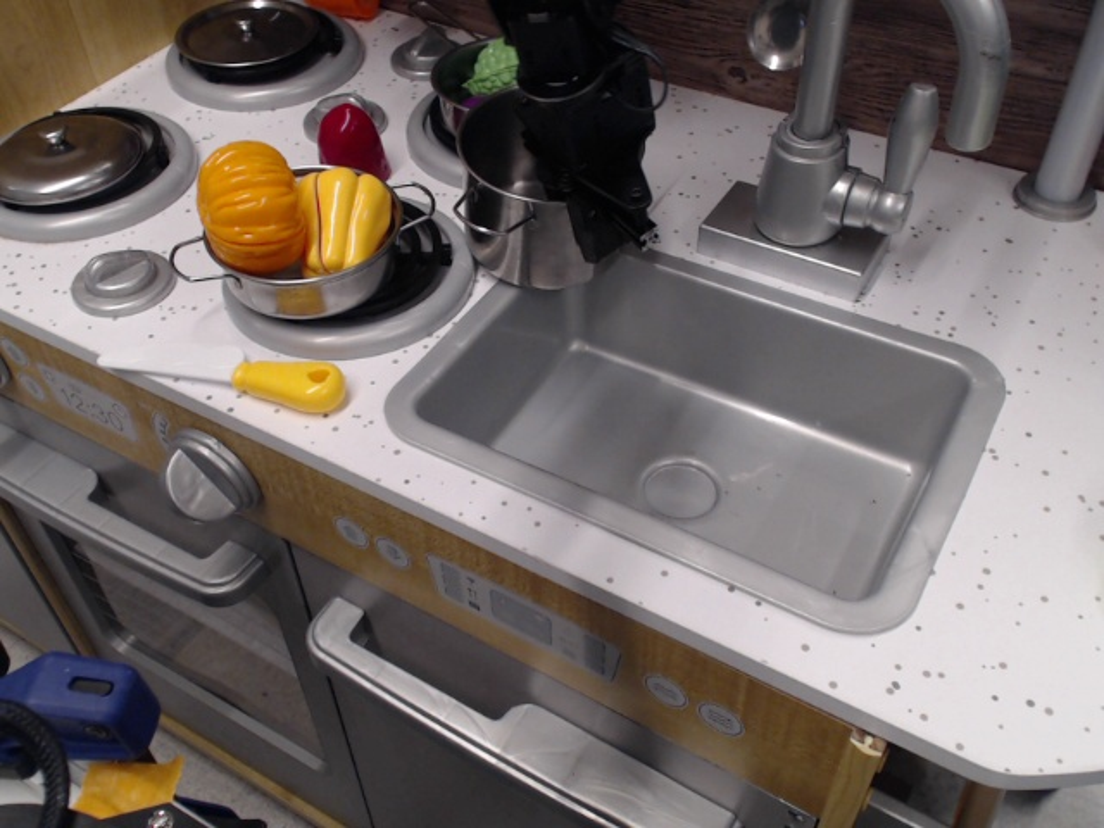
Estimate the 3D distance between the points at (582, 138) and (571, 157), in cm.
1.0
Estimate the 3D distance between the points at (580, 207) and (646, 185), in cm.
3.7
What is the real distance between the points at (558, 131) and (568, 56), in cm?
4.2
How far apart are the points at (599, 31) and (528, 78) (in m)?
0.037
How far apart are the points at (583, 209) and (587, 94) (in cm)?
6.0
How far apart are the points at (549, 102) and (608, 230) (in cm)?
9.2
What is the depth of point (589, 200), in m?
0.480
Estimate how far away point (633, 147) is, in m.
0.473
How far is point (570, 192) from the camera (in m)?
0.519
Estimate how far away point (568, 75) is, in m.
0.432
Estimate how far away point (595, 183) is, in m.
0.465
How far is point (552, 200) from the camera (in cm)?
51.1
